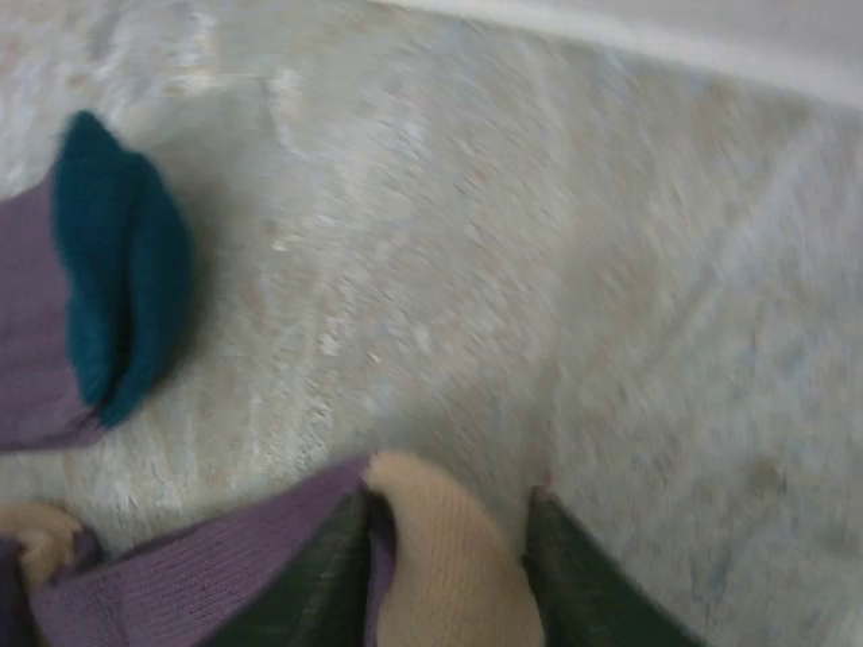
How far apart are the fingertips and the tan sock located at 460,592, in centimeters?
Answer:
1.5cm
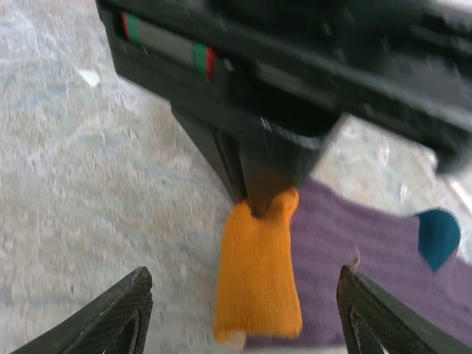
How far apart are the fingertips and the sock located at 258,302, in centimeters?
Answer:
2.9cm
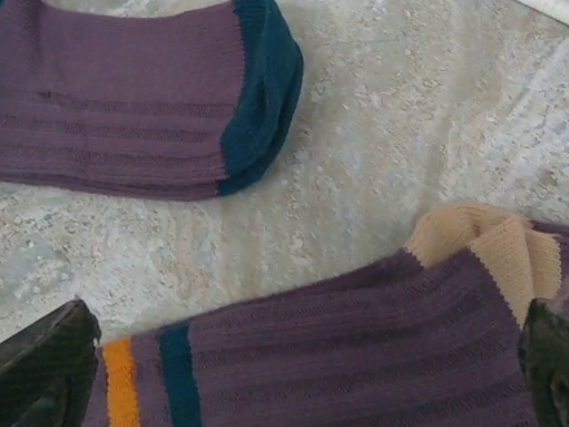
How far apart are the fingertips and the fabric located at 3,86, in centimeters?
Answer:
17.8cm
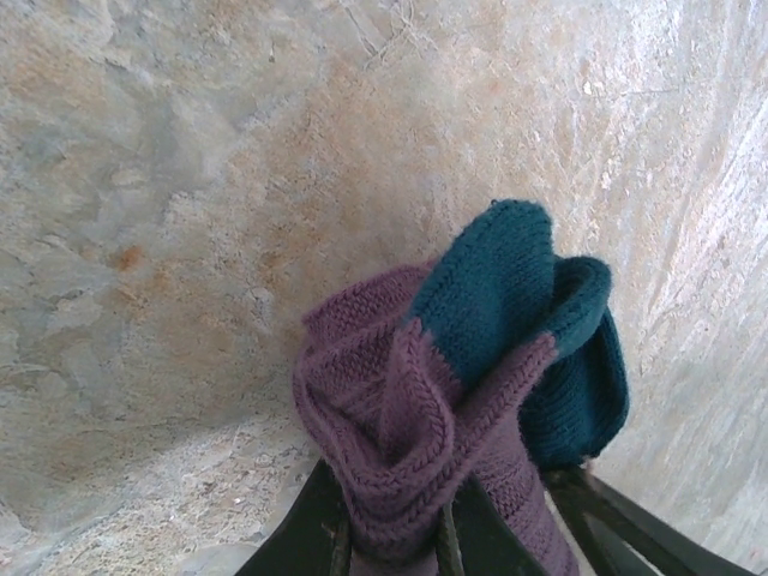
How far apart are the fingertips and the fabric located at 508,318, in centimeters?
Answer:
3.7cm
